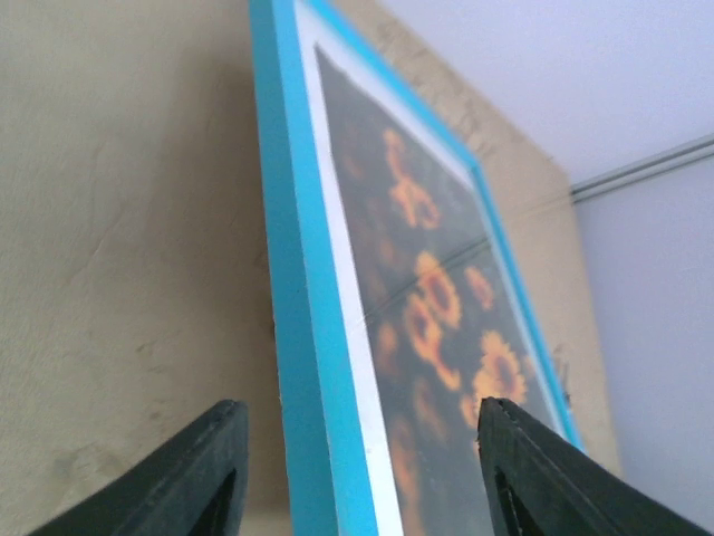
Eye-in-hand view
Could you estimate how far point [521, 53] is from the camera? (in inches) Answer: 22.0in
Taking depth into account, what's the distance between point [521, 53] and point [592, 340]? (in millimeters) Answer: 472mm
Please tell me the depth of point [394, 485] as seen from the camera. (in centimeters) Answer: 16.2cm
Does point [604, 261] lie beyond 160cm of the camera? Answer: no
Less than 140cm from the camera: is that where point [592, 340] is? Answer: yes
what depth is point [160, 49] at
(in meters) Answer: 0.293m
